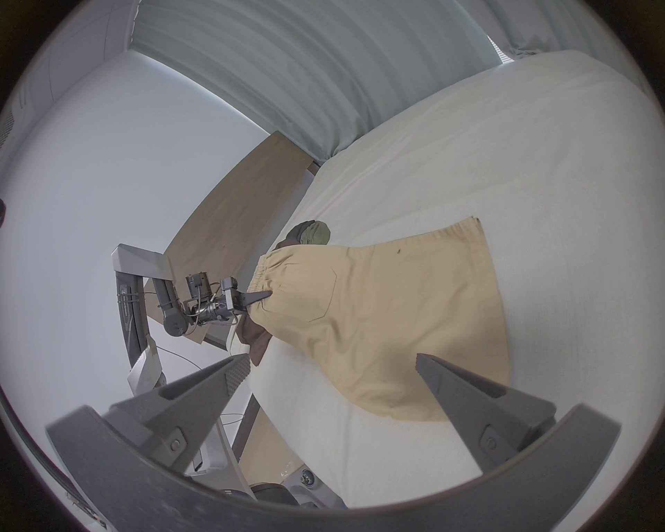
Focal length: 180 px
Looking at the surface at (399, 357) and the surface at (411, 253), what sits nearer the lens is the surface at (399, 357).
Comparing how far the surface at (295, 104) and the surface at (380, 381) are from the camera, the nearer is the surface at (380, 381).
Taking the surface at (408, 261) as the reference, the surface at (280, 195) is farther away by 872 millimetres.
